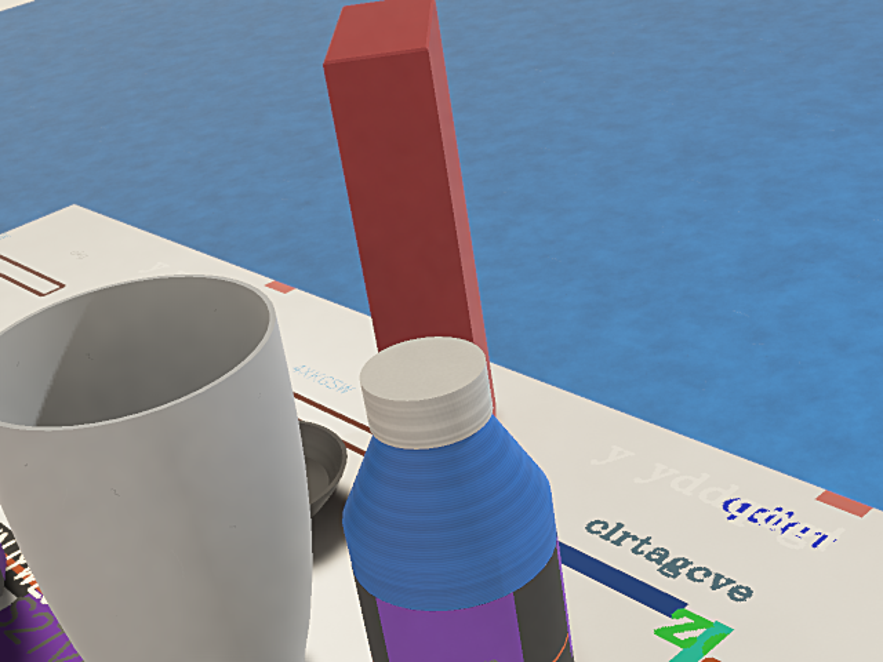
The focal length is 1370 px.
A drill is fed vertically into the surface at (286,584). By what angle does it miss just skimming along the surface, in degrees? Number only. 9
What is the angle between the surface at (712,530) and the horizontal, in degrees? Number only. 0
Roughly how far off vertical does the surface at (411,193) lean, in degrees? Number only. 0
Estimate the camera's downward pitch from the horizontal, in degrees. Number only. 27
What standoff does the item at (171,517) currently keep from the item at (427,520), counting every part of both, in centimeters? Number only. 3
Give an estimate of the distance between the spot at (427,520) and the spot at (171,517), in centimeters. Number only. 7
